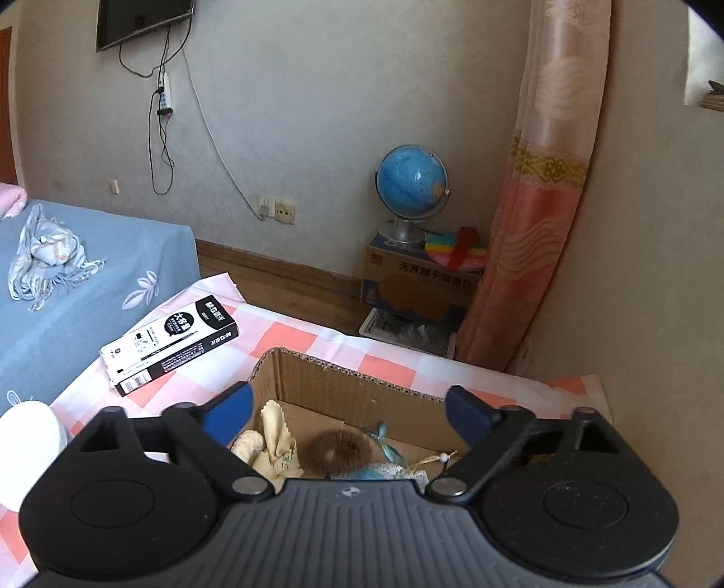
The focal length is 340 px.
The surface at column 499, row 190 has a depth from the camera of 93.4 cm.
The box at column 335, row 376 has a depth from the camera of 24.7 cm.
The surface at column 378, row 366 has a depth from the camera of 34.2 cm.
